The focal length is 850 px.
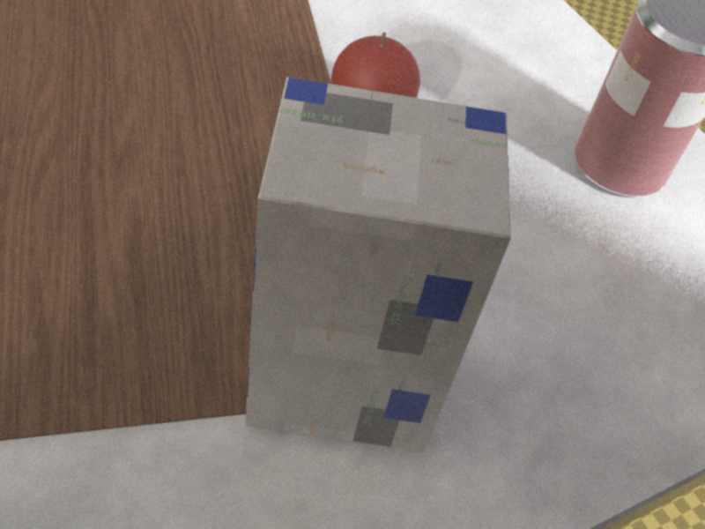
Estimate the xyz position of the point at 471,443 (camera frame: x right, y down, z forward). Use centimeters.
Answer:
(6.1, 9.2, 43.5)

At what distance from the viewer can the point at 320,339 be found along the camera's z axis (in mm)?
359

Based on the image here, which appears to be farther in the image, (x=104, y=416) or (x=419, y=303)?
(x=104, y=416)

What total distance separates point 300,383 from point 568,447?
15.1 cm

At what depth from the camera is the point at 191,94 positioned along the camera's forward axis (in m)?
0.577

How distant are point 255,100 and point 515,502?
31.9cm

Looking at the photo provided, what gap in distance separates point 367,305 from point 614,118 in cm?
27.1

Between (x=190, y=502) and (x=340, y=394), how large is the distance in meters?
0.087

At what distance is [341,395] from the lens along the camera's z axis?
0.391 m

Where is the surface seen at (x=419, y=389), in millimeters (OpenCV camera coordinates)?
(30, 56, 381)

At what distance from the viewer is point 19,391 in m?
0.420

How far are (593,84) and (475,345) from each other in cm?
27.4

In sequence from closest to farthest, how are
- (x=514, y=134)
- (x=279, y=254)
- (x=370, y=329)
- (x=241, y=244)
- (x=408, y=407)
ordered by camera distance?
(x=279, y=254) → (x=370, y=329) → (x=408, y=407) → (x=241, y=244) → (x=514, y=134)

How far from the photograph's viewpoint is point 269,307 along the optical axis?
0.345 meters

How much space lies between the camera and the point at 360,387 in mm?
385

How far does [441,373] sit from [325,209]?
0.358 feet

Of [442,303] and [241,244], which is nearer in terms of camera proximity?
[442,303]

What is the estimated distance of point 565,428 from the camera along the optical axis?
0.447 m

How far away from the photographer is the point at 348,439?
1.386ft

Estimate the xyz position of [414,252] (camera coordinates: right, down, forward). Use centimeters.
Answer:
(2.3, -0.4, 31.1)

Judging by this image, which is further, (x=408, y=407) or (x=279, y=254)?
(x=408, y=407)

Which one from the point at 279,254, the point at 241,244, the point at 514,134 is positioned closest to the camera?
the point at 279,254

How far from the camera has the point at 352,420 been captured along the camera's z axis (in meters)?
0.408
